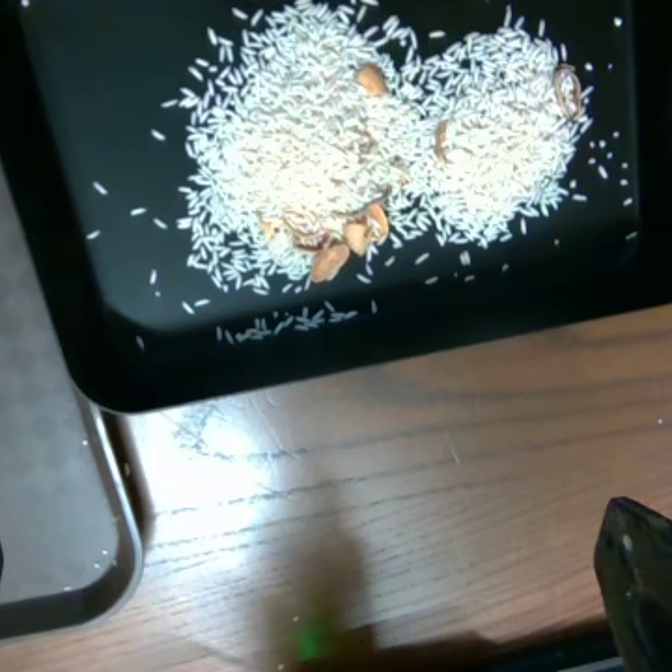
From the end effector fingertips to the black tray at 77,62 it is 9.0 inches.
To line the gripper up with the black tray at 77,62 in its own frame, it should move 3.4 inches to the left and 2.7 inches up.
